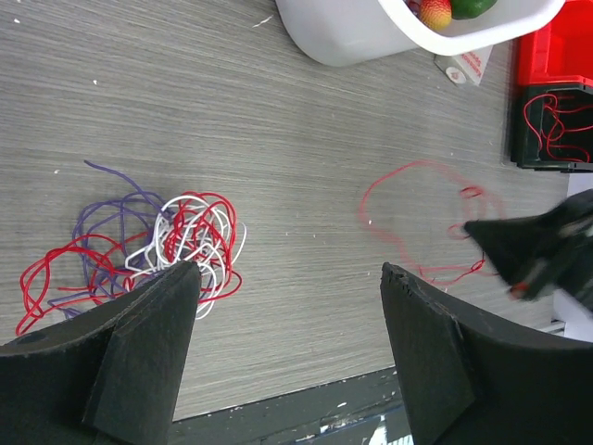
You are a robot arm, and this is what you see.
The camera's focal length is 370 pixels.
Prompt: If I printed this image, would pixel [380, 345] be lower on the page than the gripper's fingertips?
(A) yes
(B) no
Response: (A) yes

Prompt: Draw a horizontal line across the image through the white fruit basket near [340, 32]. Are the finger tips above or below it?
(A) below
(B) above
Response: (A) below

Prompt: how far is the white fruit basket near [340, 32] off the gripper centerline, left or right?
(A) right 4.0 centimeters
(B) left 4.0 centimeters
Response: (A) right 4.0 centimeters

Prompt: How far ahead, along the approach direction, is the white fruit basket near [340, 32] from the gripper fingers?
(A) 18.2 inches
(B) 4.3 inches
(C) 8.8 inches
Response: (C) 8.8 inches

